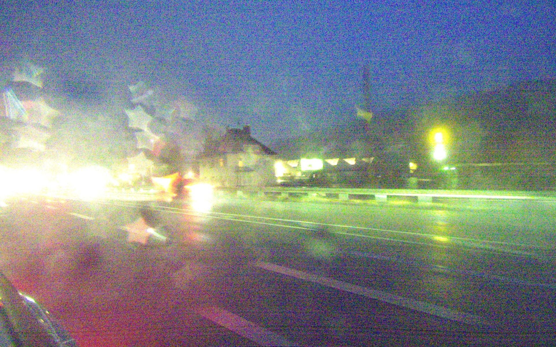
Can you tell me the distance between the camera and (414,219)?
9.24 metres

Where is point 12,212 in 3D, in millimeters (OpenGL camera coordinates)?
(-12996, -1918, -14382)

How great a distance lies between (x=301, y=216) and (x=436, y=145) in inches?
1812

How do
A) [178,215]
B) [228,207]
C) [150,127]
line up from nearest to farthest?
[150,127] < [178,215] < [228,207]

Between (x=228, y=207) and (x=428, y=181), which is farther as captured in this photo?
(x=428, y=181)

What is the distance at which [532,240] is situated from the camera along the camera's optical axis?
6172 millimetres

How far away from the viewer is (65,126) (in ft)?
9.44

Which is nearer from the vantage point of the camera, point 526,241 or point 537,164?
point 526,241

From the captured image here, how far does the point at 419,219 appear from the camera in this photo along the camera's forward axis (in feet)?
30.3

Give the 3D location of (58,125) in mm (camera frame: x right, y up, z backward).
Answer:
(-2115, 445, -2834)

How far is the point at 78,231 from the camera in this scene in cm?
859

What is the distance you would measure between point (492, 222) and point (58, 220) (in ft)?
48.2

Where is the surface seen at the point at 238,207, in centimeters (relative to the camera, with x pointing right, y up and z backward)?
(-176, -171, -1452)

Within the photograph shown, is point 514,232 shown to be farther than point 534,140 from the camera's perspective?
No

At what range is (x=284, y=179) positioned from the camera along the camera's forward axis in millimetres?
77931

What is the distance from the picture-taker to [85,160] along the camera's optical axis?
71.7 m

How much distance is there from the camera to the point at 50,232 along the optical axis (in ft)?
28.0

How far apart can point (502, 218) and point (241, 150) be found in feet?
178

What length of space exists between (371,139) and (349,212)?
1336 cm

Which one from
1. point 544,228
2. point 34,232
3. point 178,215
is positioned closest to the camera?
point 544,228

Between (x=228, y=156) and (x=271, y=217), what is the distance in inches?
1938

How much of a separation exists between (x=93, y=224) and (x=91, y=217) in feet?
7.15

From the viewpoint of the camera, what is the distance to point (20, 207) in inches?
669
